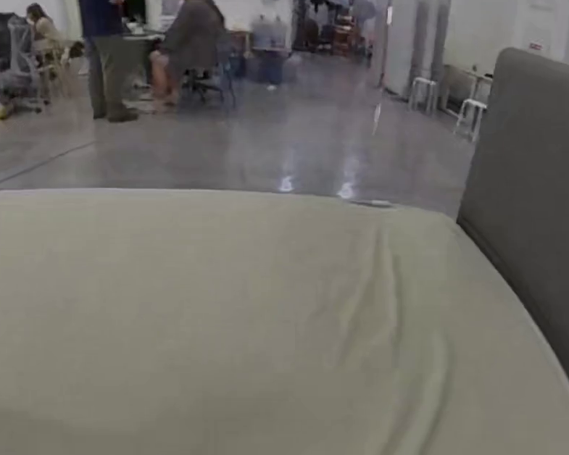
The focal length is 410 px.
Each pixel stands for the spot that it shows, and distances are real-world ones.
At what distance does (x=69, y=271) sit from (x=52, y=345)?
0.203 meters

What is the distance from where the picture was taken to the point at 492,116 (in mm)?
988

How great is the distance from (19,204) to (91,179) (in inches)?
59.52

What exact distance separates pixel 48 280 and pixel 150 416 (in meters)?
0.371

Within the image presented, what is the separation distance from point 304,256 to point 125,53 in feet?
10.836

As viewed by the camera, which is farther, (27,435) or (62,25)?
(62,25)

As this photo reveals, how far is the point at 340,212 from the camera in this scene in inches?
42.08

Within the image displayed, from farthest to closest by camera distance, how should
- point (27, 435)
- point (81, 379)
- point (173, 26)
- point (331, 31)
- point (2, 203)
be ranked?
point (331, 31), point (173, 26), point (2, 203), point (81, 379), point (27, 435)

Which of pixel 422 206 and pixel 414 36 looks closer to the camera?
pixel 422 206

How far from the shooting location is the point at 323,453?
1.505ft

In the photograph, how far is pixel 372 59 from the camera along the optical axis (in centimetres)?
701.8

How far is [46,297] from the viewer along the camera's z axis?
0.624 meters

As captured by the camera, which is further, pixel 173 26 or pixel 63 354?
pixel 173 26

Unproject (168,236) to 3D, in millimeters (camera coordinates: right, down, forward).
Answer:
(-243, 16, 852)

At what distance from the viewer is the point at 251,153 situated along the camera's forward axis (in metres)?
3.045

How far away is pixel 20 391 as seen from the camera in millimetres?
442

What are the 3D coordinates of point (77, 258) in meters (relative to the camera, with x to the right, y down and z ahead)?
(-0.404, 0.051, 0.742)

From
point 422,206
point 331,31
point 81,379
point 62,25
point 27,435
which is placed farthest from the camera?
point 331,31

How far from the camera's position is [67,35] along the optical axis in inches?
219.73

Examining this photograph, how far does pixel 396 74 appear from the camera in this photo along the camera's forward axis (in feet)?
20.600

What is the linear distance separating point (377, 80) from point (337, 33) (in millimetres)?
1029

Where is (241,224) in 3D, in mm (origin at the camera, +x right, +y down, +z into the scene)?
(-97, -6, 937)

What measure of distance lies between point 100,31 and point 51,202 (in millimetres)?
2742
